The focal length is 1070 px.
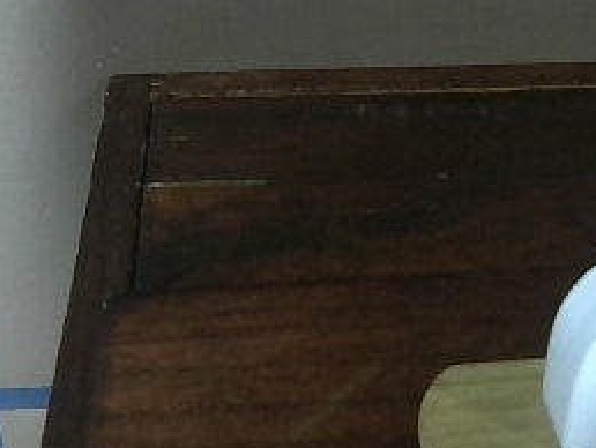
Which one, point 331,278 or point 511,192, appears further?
point 511,192

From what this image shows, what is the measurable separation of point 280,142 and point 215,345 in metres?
0.076

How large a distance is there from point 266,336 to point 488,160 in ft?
0.262

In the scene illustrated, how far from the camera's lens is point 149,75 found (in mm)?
301

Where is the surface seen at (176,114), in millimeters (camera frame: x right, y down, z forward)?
(-32, -29, 282)

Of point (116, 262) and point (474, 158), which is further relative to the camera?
point (474, 158)

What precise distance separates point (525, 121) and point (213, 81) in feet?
0.281

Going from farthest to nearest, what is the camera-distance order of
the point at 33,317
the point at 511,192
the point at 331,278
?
the point at 33,317 → the point at 511,192 → the point at 331,278

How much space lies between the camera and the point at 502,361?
0.198 metres

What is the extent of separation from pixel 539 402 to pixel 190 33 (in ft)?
0.512

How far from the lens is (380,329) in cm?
20.7

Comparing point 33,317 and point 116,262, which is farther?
point 33,317

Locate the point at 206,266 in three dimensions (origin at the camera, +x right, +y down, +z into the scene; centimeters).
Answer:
(-1.9, 0.9, 22.6)

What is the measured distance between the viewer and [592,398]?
167 mm

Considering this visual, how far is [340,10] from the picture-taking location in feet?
0.961

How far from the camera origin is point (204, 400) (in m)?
0.194

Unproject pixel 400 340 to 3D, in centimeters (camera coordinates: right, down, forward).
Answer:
(1.9, 2.2, 20.4)

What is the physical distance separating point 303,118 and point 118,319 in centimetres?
8.5

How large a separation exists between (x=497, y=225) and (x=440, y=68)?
0.079 metres

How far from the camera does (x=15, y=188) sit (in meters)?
0.322

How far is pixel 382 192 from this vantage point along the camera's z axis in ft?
0.802

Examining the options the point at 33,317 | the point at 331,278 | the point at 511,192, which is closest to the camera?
the point at 331,278

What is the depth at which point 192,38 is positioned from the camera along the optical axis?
0.969 ft
